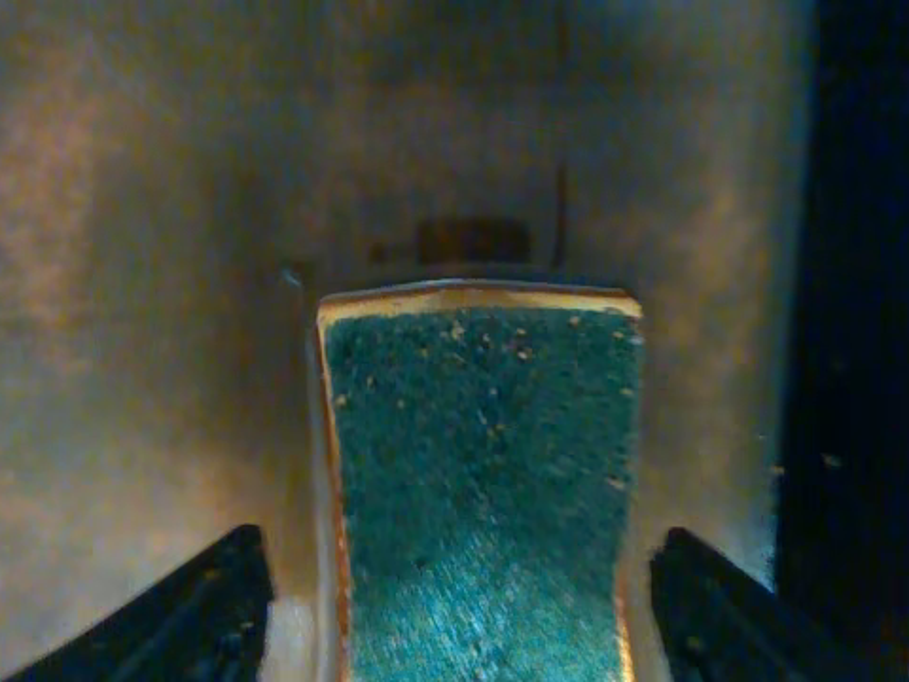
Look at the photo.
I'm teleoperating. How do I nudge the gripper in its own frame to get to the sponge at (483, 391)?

Right: 4 millimetres, up: 27 millimetres, forward: 6 millimetres

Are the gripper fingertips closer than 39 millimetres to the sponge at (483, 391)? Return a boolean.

True

